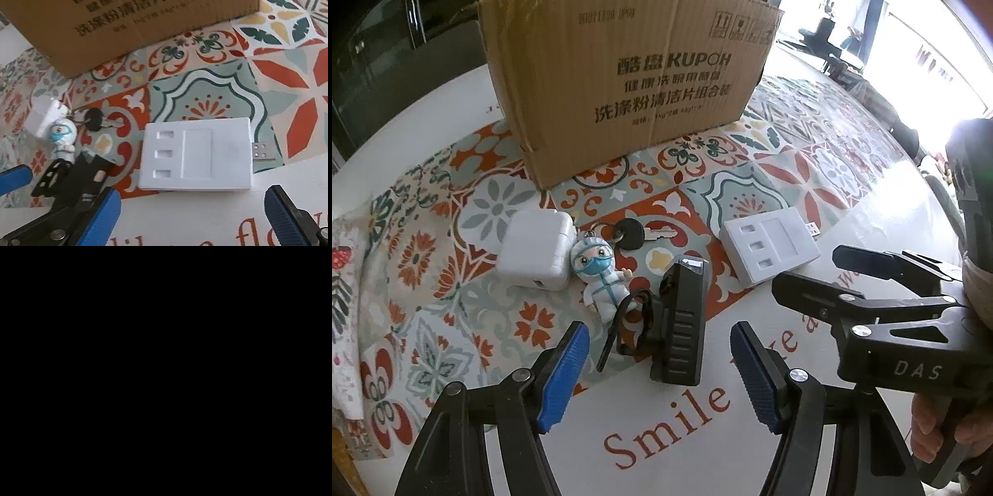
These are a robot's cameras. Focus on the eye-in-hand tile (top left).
The white USB hub at [197, 154] sits 14 centimetres from the camera.
Measured across, the white USB hub at [197, 154] comes to 5 centimetres.
In the real world, the longest dimension of the white USB hub at [197, 154] is about 8 centimetres.
